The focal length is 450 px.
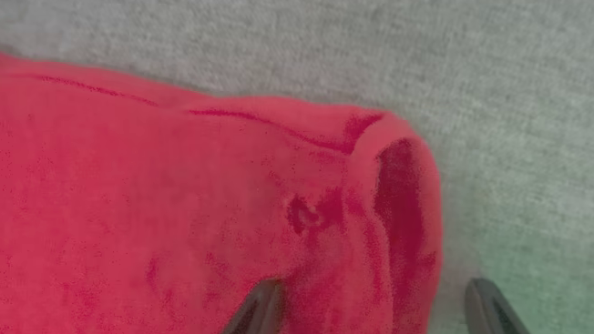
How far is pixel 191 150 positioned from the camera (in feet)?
0.347

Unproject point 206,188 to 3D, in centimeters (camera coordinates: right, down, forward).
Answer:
(-2.0, 0.5, 10.4)

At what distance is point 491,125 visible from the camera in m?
0.108

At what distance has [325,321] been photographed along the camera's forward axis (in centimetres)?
9.6

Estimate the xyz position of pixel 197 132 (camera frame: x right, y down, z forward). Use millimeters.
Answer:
(-22, -7, 106)

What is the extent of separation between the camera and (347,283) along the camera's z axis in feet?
0.313

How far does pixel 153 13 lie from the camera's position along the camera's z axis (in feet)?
0.396

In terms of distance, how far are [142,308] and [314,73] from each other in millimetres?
68

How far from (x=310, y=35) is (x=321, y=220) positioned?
0.048 m

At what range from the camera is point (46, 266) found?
10.7cm

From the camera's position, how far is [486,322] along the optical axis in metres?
0.082

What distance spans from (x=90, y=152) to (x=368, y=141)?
0.062 m

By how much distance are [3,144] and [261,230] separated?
2.44 inches

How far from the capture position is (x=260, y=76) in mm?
115

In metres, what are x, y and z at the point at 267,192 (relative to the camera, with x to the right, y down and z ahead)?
(-0.006, 0.006, 0.102)

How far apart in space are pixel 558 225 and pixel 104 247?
0.107 metres

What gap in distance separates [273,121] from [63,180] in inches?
1.93

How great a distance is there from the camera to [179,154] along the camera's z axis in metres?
0.106
